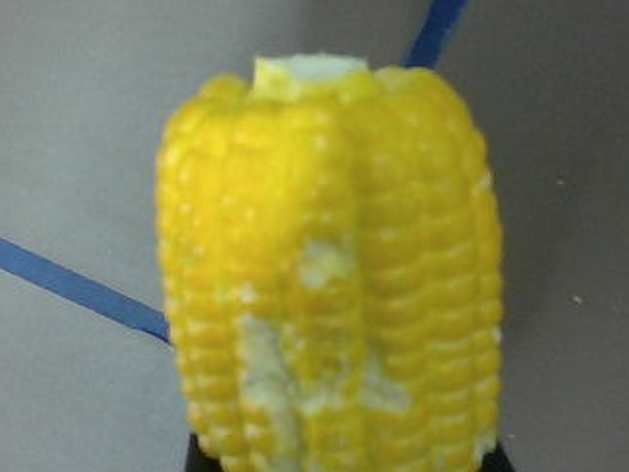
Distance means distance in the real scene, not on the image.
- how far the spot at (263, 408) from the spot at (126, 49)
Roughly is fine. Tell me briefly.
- My estimate is 0.18 metres.
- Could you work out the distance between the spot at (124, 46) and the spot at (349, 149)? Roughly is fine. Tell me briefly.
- About 0.18 metres apart.
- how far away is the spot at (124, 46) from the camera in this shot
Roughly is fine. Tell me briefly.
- 0.29 metres from the camera.
